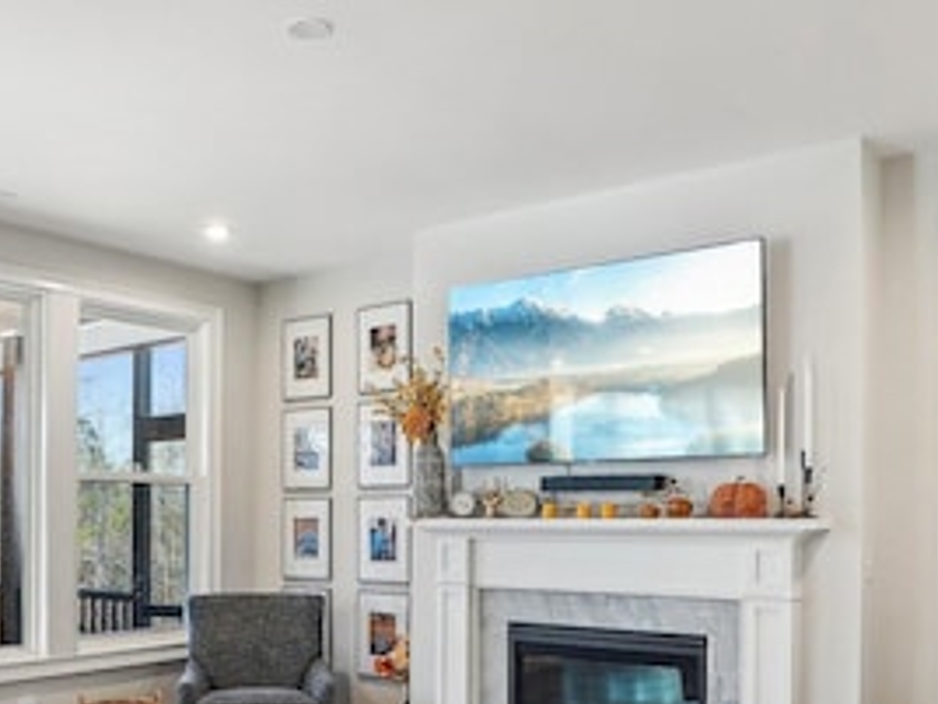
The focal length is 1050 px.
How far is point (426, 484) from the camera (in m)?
4.75
